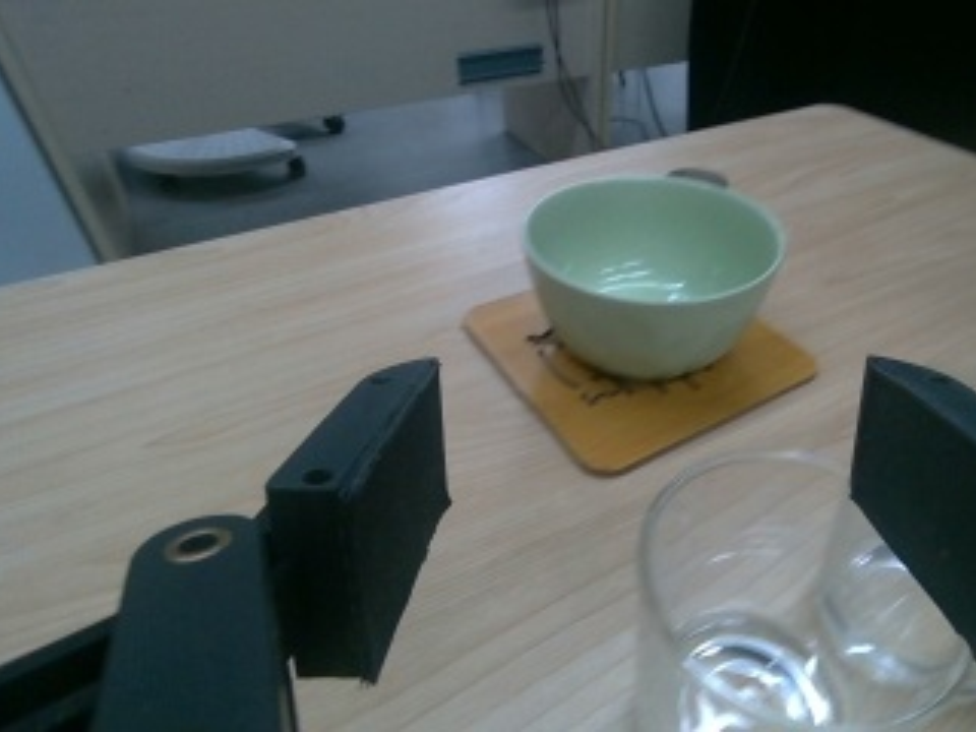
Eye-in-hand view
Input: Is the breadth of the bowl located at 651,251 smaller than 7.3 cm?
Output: no
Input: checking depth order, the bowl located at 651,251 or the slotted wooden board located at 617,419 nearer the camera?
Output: the slotted wooden board
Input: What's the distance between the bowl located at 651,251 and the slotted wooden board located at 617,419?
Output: 10.9 cm
